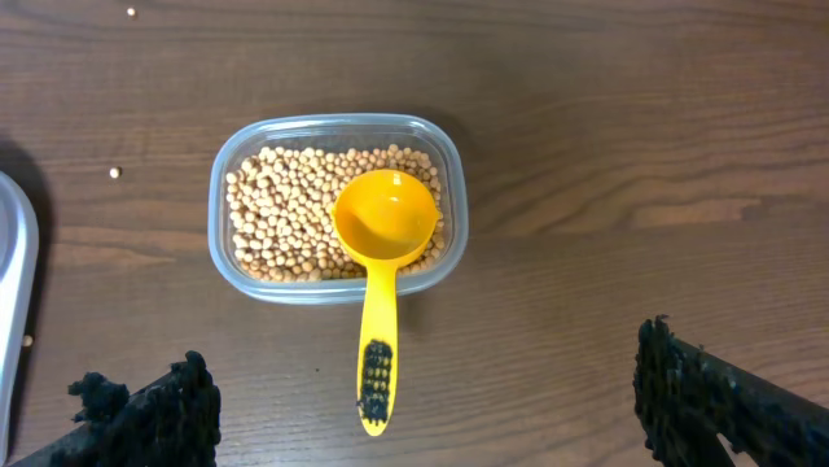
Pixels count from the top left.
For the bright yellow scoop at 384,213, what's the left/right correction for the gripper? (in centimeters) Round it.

left by 2 cm

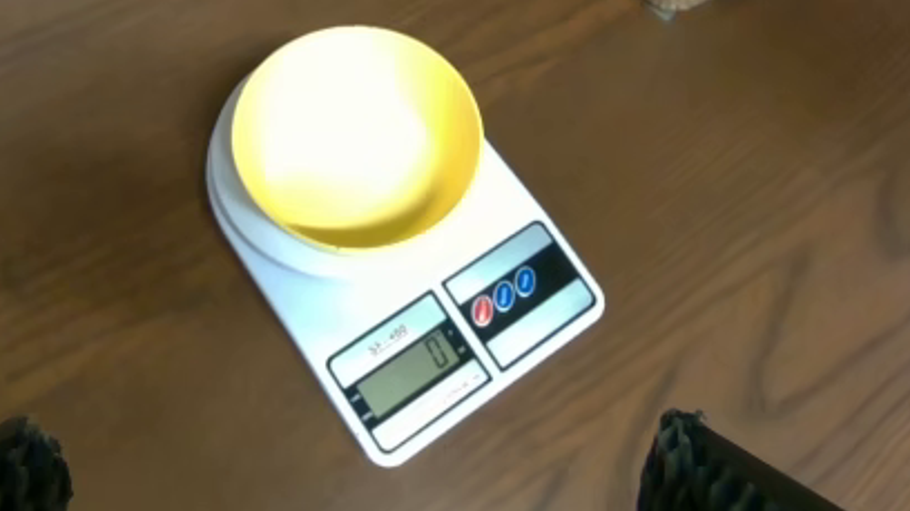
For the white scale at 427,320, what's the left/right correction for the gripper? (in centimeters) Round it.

right by 3 cm

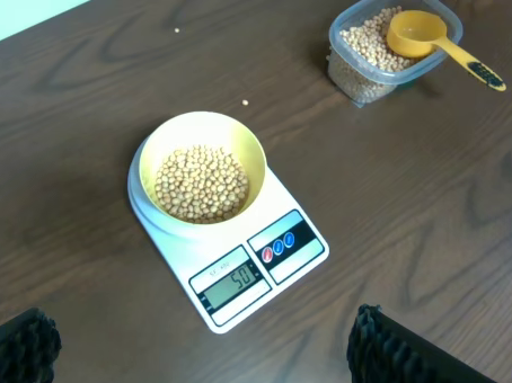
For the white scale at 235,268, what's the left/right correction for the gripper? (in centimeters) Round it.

right by 3 cm

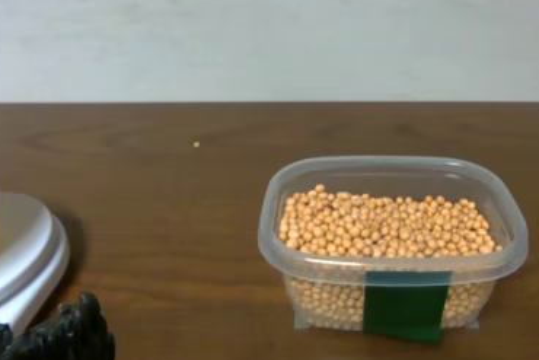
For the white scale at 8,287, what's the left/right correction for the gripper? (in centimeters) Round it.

left by 20 cm

